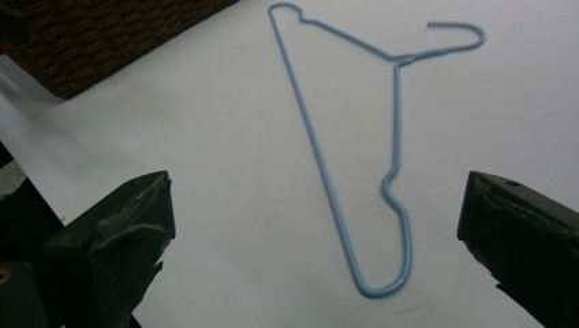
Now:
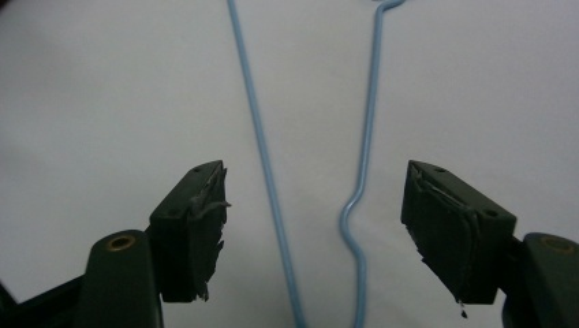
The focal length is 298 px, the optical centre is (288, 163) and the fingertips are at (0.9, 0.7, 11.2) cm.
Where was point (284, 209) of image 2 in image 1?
[334, 182]
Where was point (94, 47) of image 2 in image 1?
[183, 89]
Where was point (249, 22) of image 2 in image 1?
[301, 74]
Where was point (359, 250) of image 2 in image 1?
[402, 208]
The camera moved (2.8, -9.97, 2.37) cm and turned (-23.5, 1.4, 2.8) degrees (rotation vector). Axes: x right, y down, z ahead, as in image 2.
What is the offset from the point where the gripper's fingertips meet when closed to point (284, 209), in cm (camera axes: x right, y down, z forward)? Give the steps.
Same point in image 1: (334, 182)
Lens distortion: small
Corrected for the turn = (334, 182) rotated by (23.5, -1.4, -2.8) degrees = (327, 53)
Shift in y = 53 − 209 = -156 px
Pixels from centre = 53 − 163 = -110 px
Depth = (focal length × move down − pixels from centre × move ahead) / shift = (298 × (-9.97) − (-110) × 2.37) / (-156) = (-2971.06 − (-260.7)) / (-156) = -2710.36 / (-156) = 17.4 cm
Right of the camera = (x − centre x) × depth / focal length = (284 − 288) × 17.4 / 298 = -0.2 cm
Down from the camera = (y − centre y) × depth / focal length = (209 − 163) × 17.4 / 298 = 2.7 cm
From the fingertips = (right, down, depth) − fingertips = (-0.2, 2.7, 17.4) − (0.9, 0.7, 11.2) = (-1.1, 2.0, 6.2) cm
Between the fingers? no
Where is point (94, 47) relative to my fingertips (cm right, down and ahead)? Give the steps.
Same point in image 1: (183, 89)
Lens distortion: small
Corrected for the turn = (183, 89) rotated by (23.5, -1.4, -2.8) degrees = (143, -60)
Shift in y = -60 − 47 = -107 px
Pixels from centre = -60 − 163 = -223 px
Depth = (focal length × move down − pixels from centre × move ahead) / shift = (298 × (-9.97) − (-223) × 2.37) / (-107) = (-2971.06 − (-528.51)) / (-107) = -2442.55 / (-107) = 22.8 cm
Right of the camera ≈ -15.0 cm
Down from the camera ≈ -9.0 cm
From the fingertips = (right, down, depth) − fingertips = (-15.0, -9.0, 22.8) − (0.9, 0.7, 11.2) = (-15.9, -9.7, 11.6) cm
Between the fingers? no
